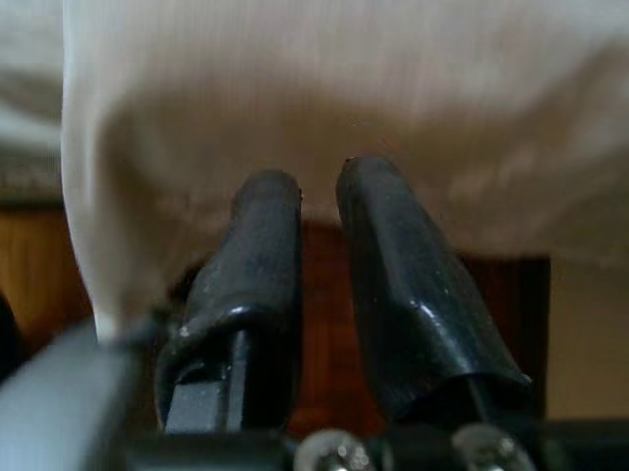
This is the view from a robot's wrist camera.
### Seen from the camera, which is farther off, pixel (x=356, y=167) or pixel (x=490, y=434)?
pixel (x=356, y=167)

### From the camera, how far is pixel (x=480, y=308)? Answer in mm. Just the number.
63

### How far away does pixel (x=431, y=436) sit from the point where this was shot? Answer in mm. Just the number.
55

### distance from camera to pixel (x=393, y=407)? Answer in mm. Just the number.
65

### Which one's nearer, pixel (x=406, y=203) or pixel (x=247, y=449)?
pixel (x=247, y=449)

### What's the spatial distance between pixel (x=431, y=436) and pixel (x=480, y=308)? Answer in mm. Just the number.
21

